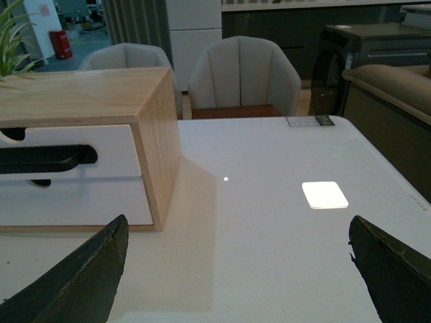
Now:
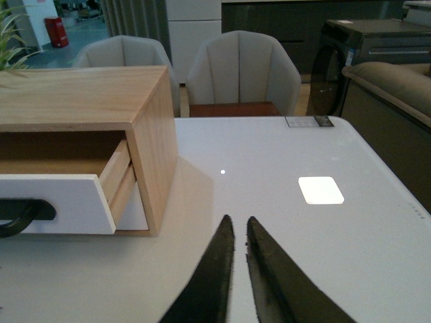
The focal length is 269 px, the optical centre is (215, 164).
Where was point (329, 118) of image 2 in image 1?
[330, 117]
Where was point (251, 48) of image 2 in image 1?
[251, 52]
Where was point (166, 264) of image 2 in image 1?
[171, 257]
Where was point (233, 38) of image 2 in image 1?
[233, 43]
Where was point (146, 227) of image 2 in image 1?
[151, 222]
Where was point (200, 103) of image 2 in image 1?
[202, 107]
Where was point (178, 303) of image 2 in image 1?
on the gripper
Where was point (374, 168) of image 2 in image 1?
[375, 164]
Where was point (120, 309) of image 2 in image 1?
[126, 301]
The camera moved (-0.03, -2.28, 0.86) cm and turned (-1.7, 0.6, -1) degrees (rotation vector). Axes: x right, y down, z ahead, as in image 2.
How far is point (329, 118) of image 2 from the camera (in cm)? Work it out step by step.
Match in image 1: (330, 117)
Lens distortion: small
Corrected for the turn = (330, 117) rotated by (1.7, -0.6, 1) degrees = (328, 111)
Disparity in y = 111 - 118 = -7 px, too small to triangulate
Depth: about 86.0 cm
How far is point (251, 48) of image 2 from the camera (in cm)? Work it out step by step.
Match in image 1: (251, 52)
Lens distortion: small
Corrected for the turn = (251, 52) rotated by (1.7, -0.6, 1) degrees = (251, 43)
Disparity in y = 43 - 48 = -5 px, too small to triangulate
Depth: about 118.4 cm
